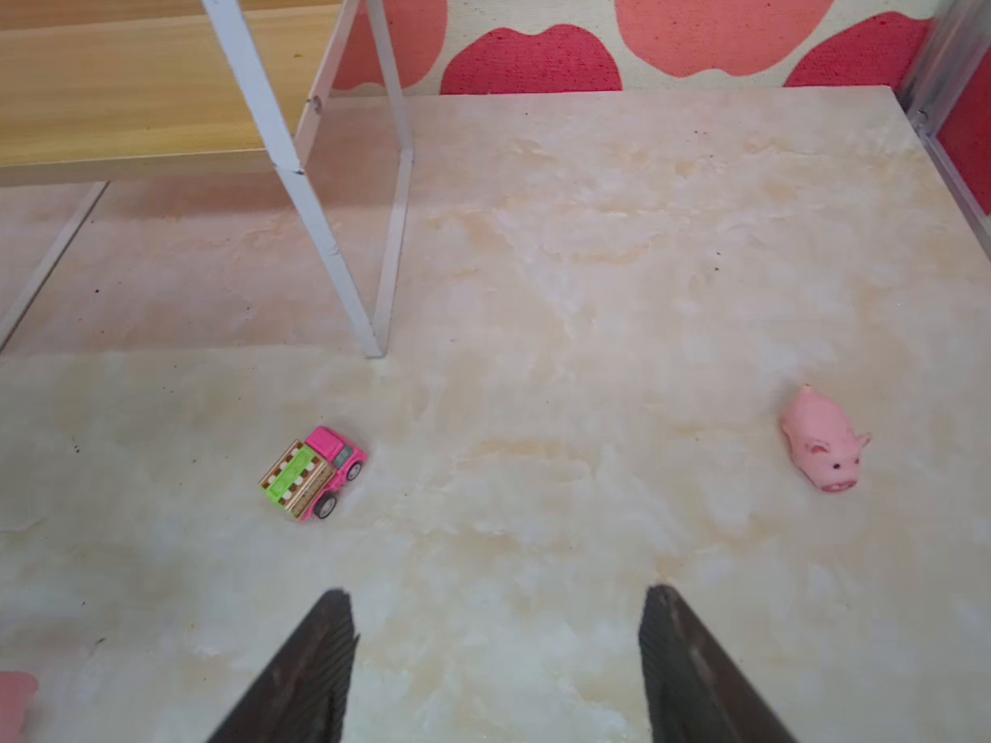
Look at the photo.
Q: If the pink vehicle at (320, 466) were exchanged with the pink pig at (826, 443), would the pink vehicle have to travel rightward in the camera's view?
[A] no [B] yes
A: [B]
Q: Quick one, camera's view: which side of the pink vehicle is closer to the gripper, right or left?
[A] right [B] left
A: [A]
Q: Sharing only one half of the picture, right or left, which half would mostly leave out the pink pig?
[A] right [B] left
A: [B]
